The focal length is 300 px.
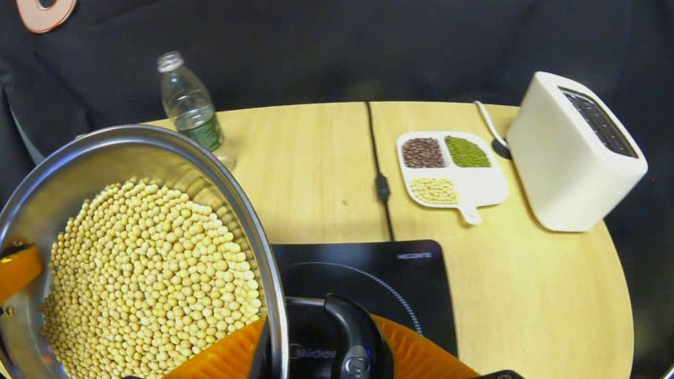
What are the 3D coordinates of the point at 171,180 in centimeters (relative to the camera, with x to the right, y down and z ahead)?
(-11.9, -0.7, 18.7)

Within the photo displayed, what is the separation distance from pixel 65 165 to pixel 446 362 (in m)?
0.27

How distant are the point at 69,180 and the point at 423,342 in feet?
0.86

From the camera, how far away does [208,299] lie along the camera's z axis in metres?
0.16

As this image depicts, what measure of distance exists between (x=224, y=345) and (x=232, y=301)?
0.06m

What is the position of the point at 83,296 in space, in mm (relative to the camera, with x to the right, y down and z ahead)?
(-194, 95, 148)

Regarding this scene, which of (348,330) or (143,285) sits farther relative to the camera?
(143,285)

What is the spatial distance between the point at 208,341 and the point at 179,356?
0.03m

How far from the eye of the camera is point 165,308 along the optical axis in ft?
0.51

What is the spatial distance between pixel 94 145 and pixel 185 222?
0.10 m

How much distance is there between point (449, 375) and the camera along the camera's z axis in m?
0.08

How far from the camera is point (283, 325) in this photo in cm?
10.5

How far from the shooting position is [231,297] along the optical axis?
161 mm

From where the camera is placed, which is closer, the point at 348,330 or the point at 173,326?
the point at 348,330

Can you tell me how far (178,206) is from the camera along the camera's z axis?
0.628 feet

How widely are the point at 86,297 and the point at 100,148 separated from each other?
131 millimetres

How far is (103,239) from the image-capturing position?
0.17 m

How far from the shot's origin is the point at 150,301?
0.16m

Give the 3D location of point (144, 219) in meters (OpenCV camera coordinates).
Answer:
(-0.144, 0.025, 0.185)

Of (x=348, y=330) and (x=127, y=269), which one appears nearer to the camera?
(x=348, y=330)

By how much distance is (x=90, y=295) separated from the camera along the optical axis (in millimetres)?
151
